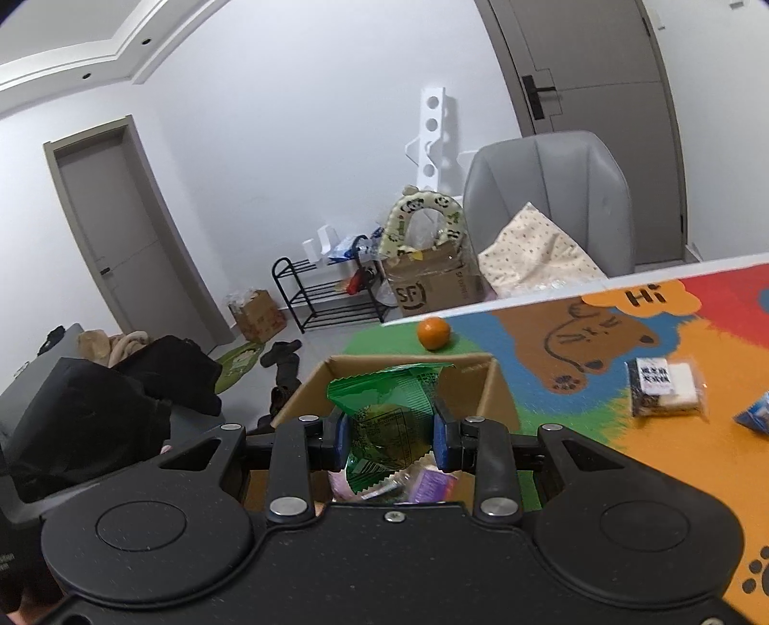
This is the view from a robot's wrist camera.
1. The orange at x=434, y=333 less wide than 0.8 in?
no
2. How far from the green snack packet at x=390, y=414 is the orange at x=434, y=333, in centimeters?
32.6 cm
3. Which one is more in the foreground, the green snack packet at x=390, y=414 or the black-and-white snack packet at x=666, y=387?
the green snack packet
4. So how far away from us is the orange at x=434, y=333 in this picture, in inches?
17.4 in
